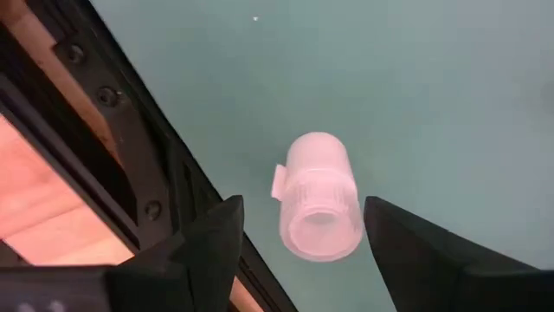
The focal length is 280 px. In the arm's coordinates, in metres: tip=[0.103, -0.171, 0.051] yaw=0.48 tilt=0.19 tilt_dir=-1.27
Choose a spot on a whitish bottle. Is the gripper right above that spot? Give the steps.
Whitish bottle: pixel (319, 197)
Going straight down, the gripper lands at: (305, 207)
Offset right in the picture ≈ 0.005 m
Offset up in the picture ≈ 0.008 m
Picture right, in the arm's axes = (cos(yaw), sin(yaw)) = (cos(0.48), sin(0.48)) = (0.887, 0.462)
Picture up, in the arm's axes = (-sin(yaw), cos(yaw)) = (-0.462, 0.887)
Move = offset right × picture right + offset up × picture up = 0.005 × (0.887, 0.462) + 0.008 × (-0.462, 0.887) = (0.001, 0.009) m
New position = tip + move = (0.103, -0.171) + (0.001, 0.009) = (0.104, -0.162) m
Distance to move = √(0.001² + 0.009²) = 0.009 m
Lined up (within 0.02 m)? 0.009 < 0.02, so yes
